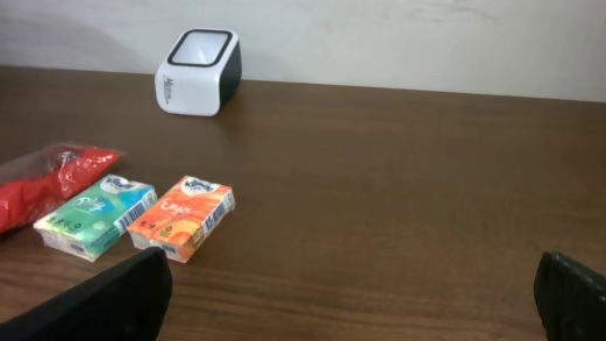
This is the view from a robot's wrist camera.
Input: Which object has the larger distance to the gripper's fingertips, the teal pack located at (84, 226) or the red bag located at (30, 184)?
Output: red bag
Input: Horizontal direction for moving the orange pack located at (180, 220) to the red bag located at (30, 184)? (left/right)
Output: left
